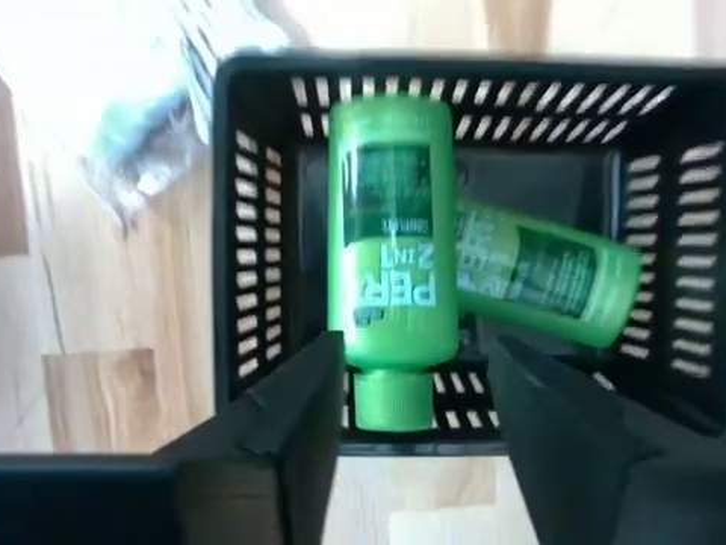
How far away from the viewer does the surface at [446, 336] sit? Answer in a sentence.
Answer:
The estimated depth of the surface at [446, 336] from the camera is 14.3 centimeters.
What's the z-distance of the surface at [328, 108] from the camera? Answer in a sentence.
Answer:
The surface at [328, 108] lies at roughly 16.1 centimeters from the camera.
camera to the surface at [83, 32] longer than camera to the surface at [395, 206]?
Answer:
yes
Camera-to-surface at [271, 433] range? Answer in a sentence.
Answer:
The image puts the surface at [271, 433] at a depth of 6.3 centimeters.
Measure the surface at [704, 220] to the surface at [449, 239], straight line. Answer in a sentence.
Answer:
The distance of the surface at [704, 220] from the surface at [449, 239] is about 8.2 centimeters.
